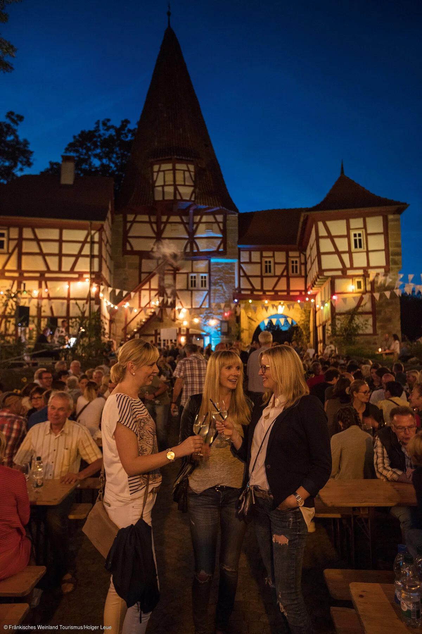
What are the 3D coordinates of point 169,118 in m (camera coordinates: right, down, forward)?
(-2.73, -12.95, 32.28)

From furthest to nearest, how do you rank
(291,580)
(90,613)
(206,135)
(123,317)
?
(206,135)
(123,317)
(90,613)
(291,580)

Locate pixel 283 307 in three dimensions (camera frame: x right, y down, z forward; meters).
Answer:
(4.42, -0.59, 29.88)

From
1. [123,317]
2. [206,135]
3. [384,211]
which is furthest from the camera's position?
[206,135]

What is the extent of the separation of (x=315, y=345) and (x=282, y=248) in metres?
6.70

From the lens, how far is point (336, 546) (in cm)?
473

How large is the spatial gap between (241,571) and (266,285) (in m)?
27.2

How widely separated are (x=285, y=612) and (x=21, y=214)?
985 inches

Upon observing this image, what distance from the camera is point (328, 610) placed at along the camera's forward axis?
3564mm

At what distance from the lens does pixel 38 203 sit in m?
25.8

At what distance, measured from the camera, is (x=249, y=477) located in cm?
293

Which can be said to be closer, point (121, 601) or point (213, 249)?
point (121, 601)

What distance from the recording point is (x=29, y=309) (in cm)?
1880

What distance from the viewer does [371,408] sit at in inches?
221

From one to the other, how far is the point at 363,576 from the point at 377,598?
634mm

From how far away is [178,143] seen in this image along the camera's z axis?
31.0 metres

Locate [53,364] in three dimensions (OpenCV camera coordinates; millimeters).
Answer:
(-4760, 1434, 14945)

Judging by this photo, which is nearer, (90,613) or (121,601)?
(121,601)

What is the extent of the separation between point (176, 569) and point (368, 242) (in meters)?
21.6

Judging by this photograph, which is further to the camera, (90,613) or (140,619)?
(90,613)

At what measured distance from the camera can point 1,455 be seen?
311 centimetres

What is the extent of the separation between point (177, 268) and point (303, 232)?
760 centimetres

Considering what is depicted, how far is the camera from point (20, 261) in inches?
981
